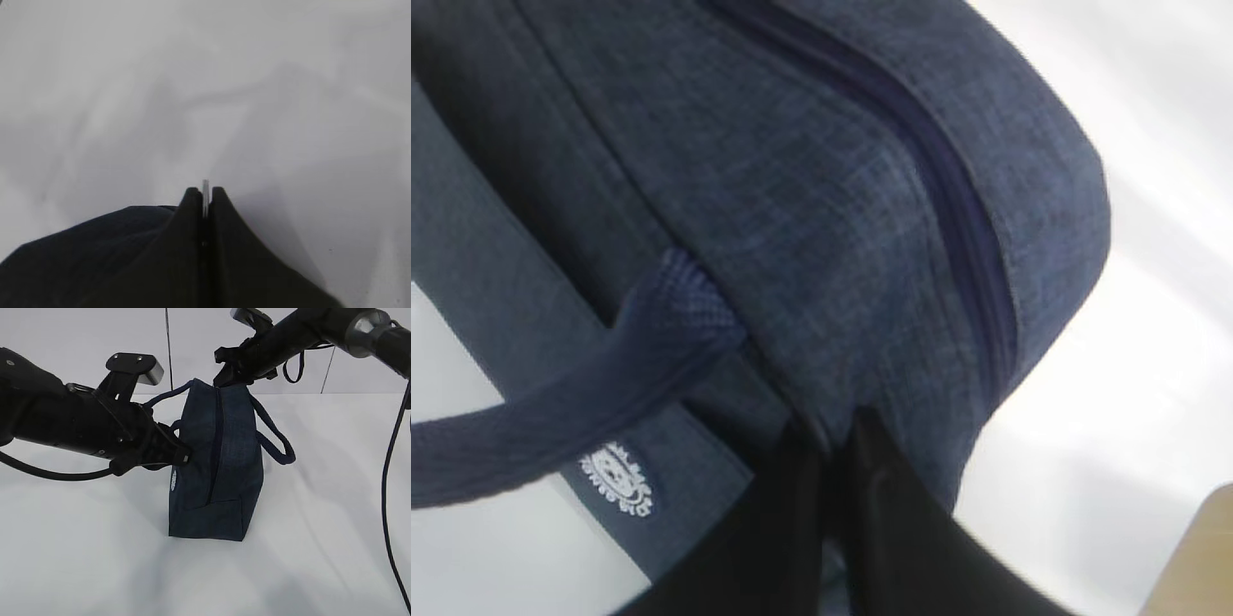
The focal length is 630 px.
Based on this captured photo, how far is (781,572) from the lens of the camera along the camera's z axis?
6.8 centimetres

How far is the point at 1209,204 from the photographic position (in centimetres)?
42.9

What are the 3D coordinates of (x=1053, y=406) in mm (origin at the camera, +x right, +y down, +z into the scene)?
(123, 63, 336)

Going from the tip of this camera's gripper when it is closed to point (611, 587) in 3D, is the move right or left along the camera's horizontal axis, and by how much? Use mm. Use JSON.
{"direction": "left", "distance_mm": 86}

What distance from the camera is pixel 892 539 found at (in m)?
0.07

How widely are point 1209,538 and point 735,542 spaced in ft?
1.11

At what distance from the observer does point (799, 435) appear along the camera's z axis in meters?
0.10

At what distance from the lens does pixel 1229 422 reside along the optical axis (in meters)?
0.36

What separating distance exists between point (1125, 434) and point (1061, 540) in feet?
0.23

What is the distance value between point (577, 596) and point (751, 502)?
210 millimetres

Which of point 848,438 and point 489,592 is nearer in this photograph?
point 848,438

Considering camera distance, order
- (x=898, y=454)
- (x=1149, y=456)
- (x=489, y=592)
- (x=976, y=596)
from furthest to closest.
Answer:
(x=1149, y=456)
(x=489, y=592)
(x=898, y=454)
(x=976, y=596)

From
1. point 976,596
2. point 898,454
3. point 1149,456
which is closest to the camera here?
point 976,596

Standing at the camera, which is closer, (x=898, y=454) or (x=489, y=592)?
(x=898, y=454)

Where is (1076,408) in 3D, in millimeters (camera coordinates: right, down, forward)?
(135, 65, 339)

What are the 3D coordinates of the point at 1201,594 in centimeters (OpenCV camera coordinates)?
(18.6, 15.0, 31.1)

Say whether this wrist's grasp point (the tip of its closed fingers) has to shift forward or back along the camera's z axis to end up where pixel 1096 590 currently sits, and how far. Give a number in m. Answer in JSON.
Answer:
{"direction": "forward", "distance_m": 0.181}

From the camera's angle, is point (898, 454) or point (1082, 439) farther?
point (1082, 439)

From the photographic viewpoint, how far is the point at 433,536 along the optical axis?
24.8 cm

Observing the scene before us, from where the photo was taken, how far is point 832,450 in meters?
0.10

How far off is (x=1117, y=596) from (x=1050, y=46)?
1.161 ft

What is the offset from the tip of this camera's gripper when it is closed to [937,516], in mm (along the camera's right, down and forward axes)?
(12, -3, -40)

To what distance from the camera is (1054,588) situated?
0.977ft

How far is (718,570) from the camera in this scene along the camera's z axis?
0.07 metres

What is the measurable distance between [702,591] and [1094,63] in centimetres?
48.5

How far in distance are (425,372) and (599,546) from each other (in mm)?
105

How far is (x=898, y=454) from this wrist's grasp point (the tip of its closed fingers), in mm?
25
